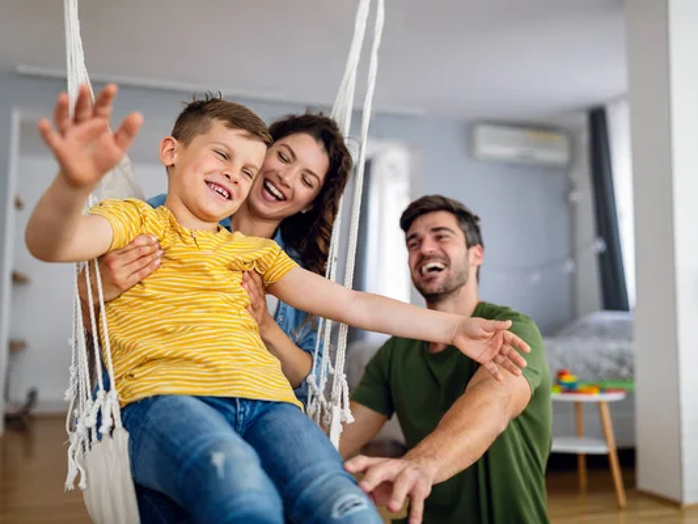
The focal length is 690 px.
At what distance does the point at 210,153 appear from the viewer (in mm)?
1161

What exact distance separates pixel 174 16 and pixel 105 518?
9.81 ft

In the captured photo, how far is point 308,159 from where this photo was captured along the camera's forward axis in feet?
5.10

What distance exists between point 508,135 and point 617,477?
3196mm

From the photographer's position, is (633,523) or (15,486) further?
(15,486)

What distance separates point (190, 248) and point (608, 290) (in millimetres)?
4442

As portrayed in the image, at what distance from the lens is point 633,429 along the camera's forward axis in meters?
3.43

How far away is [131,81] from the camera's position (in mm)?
4445

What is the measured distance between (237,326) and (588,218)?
4918 mm

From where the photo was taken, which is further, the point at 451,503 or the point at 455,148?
the point at 455,148

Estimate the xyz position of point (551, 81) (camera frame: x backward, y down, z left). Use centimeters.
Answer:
(-443, -117, -132)

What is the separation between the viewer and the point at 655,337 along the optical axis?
2.81 metres

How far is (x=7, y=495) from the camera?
2.84 meters

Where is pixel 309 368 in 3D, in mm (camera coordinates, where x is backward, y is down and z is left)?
(-1407, 218, 80)

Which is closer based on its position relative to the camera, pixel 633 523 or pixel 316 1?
pixel 633 523

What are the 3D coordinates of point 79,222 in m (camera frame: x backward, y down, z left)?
(-0.93, -0.05, 0.36)

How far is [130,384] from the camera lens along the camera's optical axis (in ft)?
3.31

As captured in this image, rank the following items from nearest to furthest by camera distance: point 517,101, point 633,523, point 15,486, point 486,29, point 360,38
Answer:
point 360,38
point 633,523
point 15,486
point 486,29
point 517,101

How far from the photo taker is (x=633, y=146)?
298cm

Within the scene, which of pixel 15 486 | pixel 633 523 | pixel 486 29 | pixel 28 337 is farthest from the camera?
pixel 28 337

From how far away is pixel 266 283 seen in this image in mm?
1228

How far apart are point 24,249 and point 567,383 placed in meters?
5.40

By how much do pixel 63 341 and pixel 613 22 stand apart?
17.7ft
